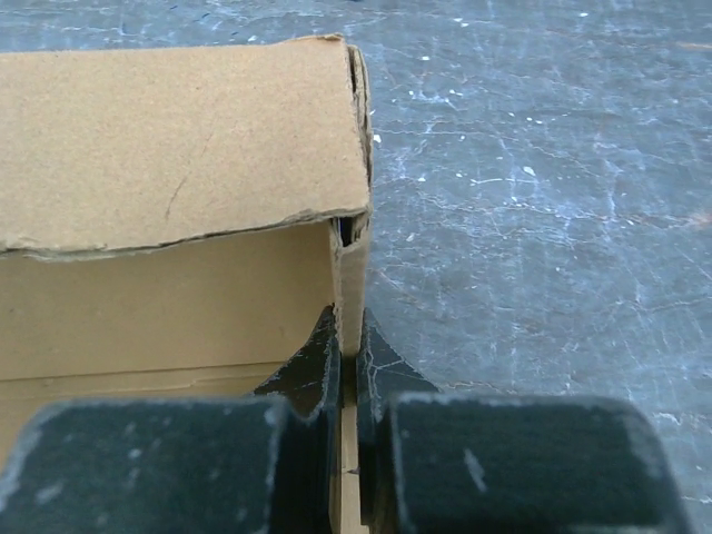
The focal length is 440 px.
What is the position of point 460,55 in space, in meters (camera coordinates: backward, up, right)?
(-0.343, 0.169, 0.083)

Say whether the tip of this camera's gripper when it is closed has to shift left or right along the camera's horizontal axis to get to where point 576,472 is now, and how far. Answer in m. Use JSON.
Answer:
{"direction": "right", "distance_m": 0.018}

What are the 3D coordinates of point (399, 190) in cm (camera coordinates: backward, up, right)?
(-29.3, 5.2, 3.0)

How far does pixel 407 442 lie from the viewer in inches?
1.34

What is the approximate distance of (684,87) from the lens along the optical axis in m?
0.340

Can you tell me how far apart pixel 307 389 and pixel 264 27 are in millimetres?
347

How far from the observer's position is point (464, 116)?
1.048 feet

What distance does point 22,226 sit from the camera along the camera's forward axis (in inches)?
2.77

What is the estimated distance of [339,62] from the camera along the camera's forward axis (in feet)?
0.309

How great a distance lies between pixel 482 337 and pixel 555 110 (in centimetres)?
19.0

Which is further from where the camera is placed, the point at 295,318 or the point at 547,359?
the point at 547,359

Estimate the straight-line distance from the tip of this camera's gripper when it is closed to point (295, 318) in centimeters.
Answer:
7.5

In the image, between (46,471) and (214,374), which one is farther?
(214,374)

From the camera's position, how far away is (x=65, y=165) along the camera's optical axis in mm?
78

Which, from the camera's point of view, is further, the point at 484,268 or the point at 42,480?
the point at 484,268

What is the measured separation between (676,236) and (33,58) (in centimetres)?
34.7

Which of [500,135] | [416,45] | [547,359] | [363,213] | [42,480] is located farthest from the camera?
[416,45]

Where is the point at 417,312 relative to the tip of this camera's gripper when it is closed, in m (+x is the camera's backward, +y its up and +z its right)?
(-0.112, -0.009, 0.039)

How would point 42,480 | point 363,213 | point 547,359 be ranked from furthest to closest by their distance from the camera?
point 547,359 > point 363,213 > point 42,480

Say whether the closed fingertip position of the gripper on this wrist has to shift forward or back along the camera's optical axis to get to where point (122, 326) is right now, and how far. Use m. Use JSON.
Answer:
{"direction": "forward", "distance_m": 0.063}

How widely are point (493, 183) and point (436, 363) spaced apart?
132 mm

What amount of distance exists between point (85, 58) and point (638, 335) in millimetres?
298

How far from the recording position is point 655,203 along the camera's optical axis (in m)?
0.298

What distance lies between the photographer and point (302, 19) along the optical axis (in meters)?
0.350

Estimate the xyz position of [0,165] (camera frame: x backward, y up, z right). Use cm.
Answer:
(-7.8, 1.9, -6.4)

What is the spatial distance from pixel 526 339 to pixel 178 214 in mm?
233

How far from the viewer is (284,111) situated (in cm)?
8.6
